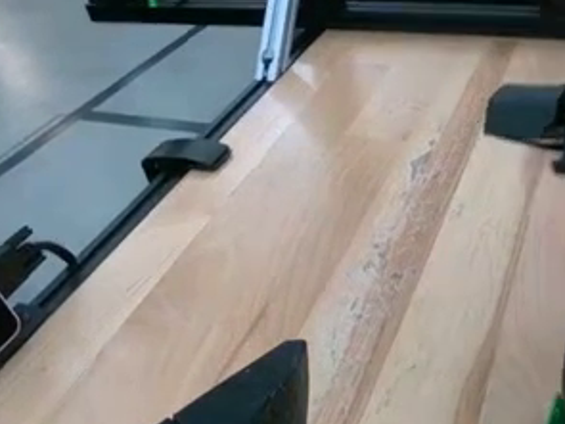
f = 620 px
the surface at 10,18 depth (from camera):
3.56 meters.
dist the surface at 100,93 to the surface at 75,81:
0.20 meters.
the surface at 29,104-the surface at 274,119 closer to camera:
The surface at 274,119.
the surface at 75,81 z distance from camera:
2.75 meters.
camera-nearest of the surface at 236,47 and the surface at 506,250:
The surface at 506,250.
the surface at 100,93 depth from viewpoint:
2.62 meters.
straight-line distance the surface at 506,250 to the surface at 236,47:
2.56 meters.
